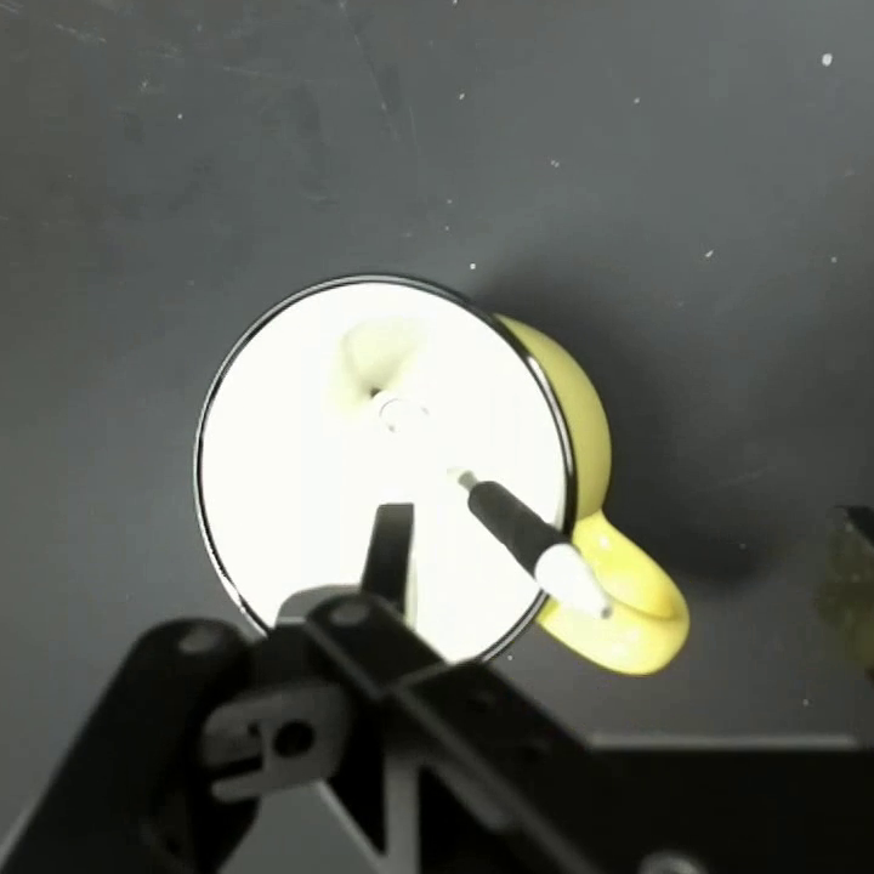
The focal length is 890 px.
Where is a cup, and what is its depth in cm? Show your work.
Pixel: (287, 444)
Edge pixels: (197, 432), (604, 496)
Size in the image = sqrt((604 - 197)^2 + (496 - 432)^2) = 412 px
Real size: about 11.4 cm
Depth = focal length * real size / size in the image = 890 * 11.4 / 412 = 24.6 cm
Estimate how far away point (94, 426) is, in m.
0.335
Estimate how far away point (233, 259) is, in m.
0.310
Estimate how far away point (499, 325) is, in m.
0.192
